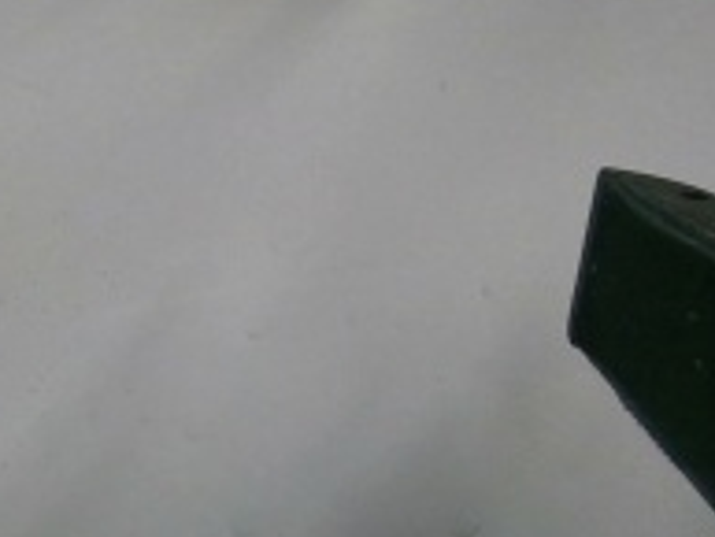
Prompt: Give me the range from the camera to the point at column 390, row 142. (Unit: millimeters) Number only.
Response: 186

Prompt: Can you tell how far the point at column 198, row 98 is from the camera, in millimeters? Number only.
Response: 207

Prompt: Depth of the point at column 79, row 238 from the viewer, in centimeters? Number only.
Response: 18.1

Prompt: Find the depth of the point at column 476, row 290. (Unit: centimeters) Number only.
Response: 15.8

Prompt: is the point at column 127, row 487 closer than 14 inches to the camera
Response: Yes.

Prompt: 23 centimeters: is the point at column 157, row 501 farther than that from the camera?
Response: No.

